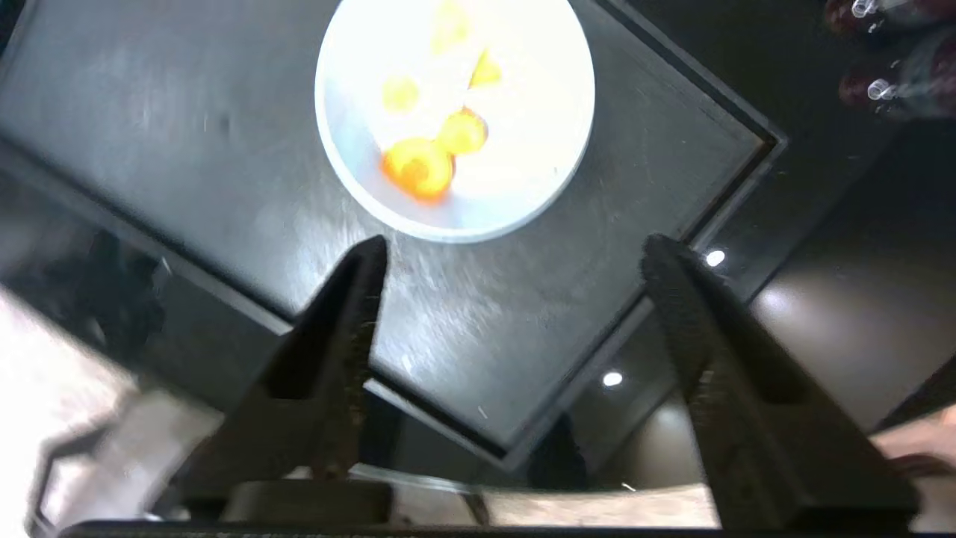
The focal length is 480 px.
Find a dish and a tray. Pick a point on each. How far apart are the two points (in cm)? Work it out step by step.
Dish: pixel (523, 172), depth ≈ 24.0 cm
Tray: pixel (187, 149), depth ≈ 26.1 cm
Offset across the image ≈ 18.2 cm
Depth offset = 26.1 − 24.0 = 2.1 cm
Straight-line distance = √(offset across the image² + depth offset²) = √(18.2² + 2.1²) = 18.3 cm
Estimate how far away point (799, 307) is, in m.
0.287
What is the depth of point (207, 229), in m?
0.272
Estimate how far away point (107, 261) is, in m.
0.281
